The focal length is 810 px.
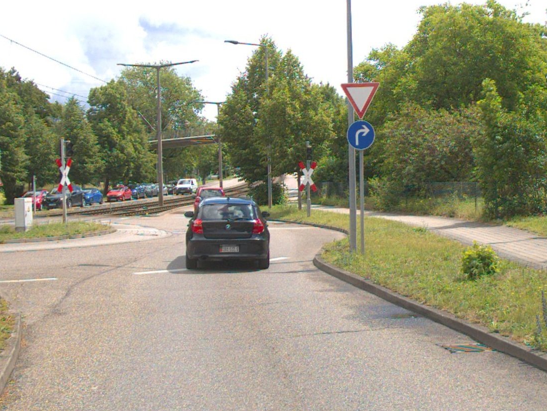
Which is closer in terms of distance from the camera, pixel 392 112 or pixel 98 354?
pixel 98 354

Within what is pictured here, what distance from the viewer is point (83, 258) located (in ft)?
62.9

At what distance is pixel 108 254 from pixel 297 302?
9.80m

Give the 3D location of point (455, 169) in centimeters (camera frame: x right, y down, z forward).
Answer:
(784, -146, 3430)

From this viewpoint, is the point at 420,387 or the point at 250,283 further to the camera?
the point at 250,283

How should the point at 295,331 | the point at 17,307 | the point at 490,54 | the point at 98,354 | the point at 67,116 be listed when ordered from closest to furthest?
the point at 98,354 < the point at 295,331 < the point at 17,307 < the point at 490,54 < the point at 67,116

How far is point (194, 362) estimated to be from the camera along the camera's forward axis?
25.2 feet

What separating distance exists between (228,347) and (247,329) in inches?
39.0

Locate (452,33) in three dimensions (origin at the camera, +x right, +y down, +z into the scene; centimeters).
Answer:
(928, -853, 4135)

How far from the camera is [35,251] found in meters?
21.1

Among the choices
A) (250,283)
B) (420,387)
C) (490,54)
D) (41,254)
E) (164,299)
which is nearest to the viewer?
(420,387)

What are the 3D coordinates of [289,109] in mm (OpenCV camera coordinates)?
(754, -4295, 37962)

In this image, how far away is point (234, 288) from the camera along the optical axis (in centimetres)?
1363

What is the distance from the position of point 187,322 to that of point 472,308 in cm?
352

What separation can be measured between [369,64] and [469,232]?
26.2 m

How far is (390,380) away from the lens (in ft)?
22.7

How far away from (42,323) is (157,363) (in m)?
3.04

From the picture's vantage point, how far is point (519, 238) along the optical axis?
65.3 feet

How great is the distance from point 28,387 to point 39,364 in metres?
1.07

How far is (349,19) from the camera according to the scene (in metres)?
18.8

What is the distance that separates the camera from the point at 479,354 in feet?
26.0

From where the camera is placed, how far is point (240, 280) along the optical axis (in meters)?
14.7

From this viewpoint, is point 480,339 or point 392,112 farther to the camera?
point 392,112
